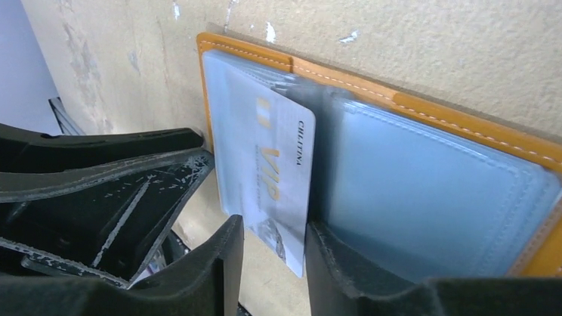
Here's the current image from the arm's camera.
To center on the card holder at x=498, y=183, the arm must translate right.
